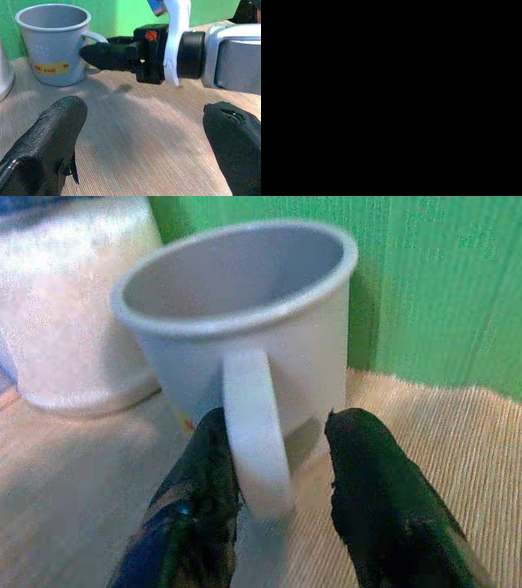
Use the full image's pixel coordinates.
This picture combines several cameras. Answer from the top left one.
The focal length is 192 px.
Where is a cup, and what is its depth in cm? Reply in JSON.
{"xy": [56, 41], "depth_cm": 20.2}
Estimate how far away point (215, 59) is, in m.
0.161
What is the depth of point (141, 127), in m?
0.215
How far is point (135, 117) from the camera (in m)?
0.224
